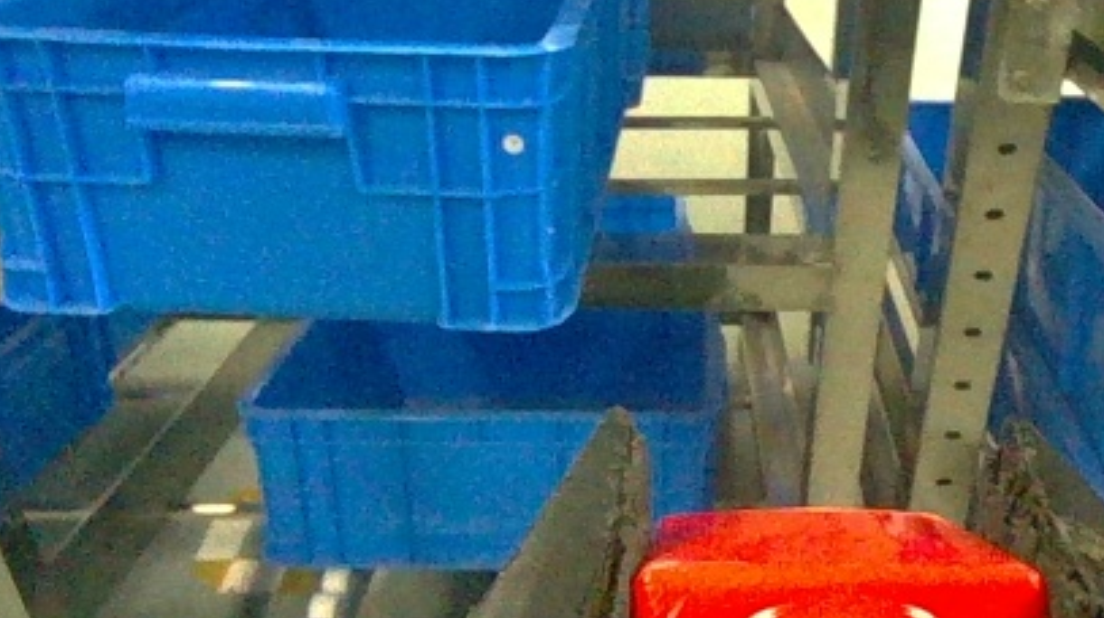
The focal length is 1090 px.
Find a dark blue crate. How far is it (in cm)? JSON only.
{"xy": [413, 445], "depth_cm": 96.4}
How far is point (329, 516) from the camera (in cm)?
100.0
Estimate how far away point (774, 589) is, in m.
0.081
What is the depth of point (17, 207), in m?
0.578
